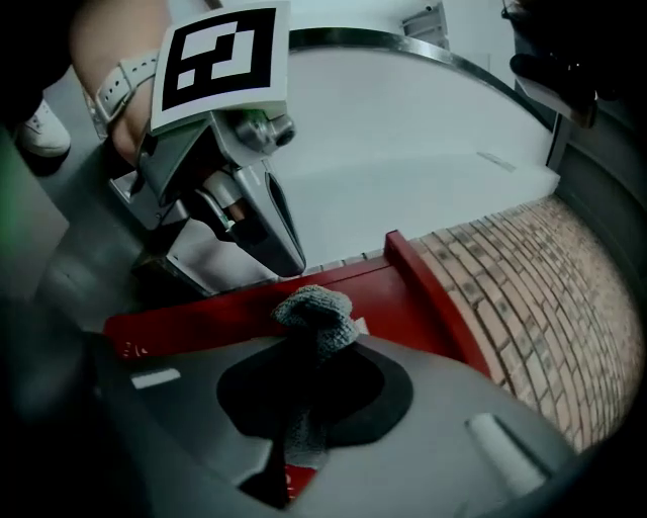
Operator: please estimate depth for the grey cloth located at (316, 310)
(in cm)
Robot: 9.9
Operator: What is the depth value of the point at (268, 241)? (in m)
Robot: 0.099
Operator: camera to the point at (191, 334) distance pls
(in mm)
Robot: 125
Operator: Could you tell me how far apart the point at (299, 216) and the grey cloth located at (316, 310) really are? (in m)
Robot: 0.260
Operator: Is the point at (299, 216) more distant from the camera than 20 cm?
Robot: Yes
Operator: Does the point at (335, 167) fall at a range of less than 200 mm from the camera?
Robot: No
